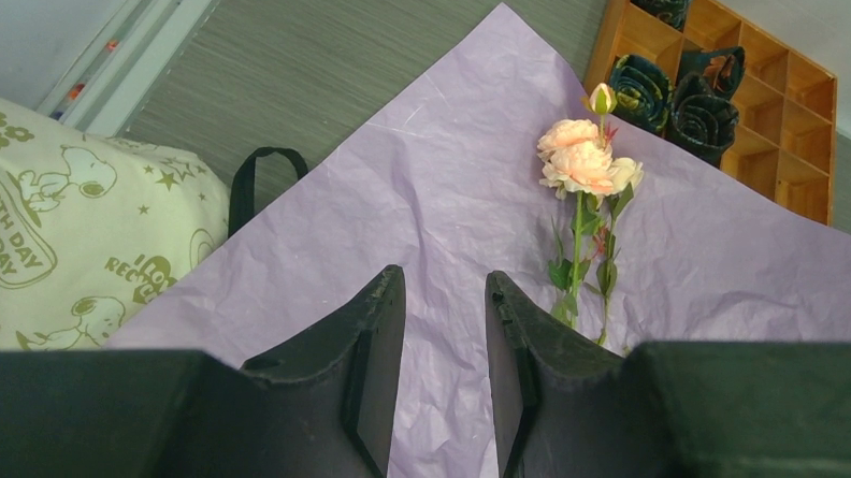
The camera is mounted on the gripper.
1. If the black strap located at column 243, row 182 stays put and the cream artificial rose located at column 578, row 165 is nudged so they separate, which way is the cream artificial rose located at column 578, row 165 nudged, right or left, as the camera sees it?
Right
2. After a left-right flip of the image, is the black strap located at column 243, row 182 to the left or right of the cream artificial rose located at column 578, row 165?
Right
3. After mirroring the image top-to-bottom, is the beige printed cloth located at column 113, row 204 on the right or left side?
Left
